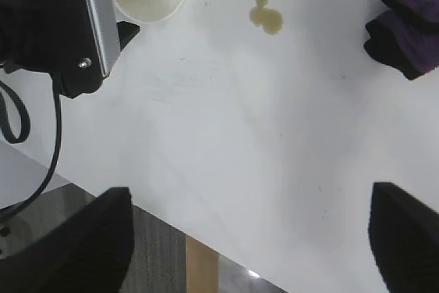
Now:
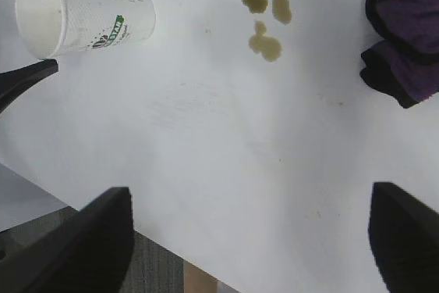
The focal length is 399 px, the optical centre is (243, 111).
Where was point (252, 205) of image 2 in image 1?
[253, 180]
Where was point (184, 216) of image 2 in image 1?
[185, 191]
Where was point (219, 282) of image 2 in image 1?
[221, 256]
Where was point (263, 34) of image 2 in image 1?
[265, 6]
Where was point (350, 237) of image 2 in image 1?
[351, 210]
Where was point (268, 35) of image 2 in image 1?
[269, 7]
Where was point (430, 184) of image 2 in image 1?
[433, 157]
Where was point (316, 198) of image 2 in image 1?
[317, 173]
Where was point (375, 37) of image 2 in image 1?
[381, 7]
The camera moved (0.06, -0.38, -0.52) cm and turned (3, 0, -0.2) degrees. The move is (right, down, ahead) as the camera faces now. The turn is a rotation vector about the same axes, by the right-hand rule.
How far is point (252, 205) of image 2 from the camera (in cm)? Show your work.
Same point in image 1: (253, 180)
Lens distortion: small
With the camera's turn undone = (253, 180) rotated by (-3, 0, 0.2) degrees = (253, 202)
Disparity in y = 202 − 205 = -3 px, too small to triangulate
Depth by eye ≈ 40.1 cm
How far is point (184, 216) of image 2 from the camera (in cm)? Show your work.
Same point in image 1: (185, 191)
Lens distortion: small
With the camera's turn undone = (185, 191) rotated by (-3, 0, 0.2) degrees = (184, 213)
Disparity in y = 213 − 216 = -3 px, too small to triangulate
Depth by eye ≈ 46.2 cm
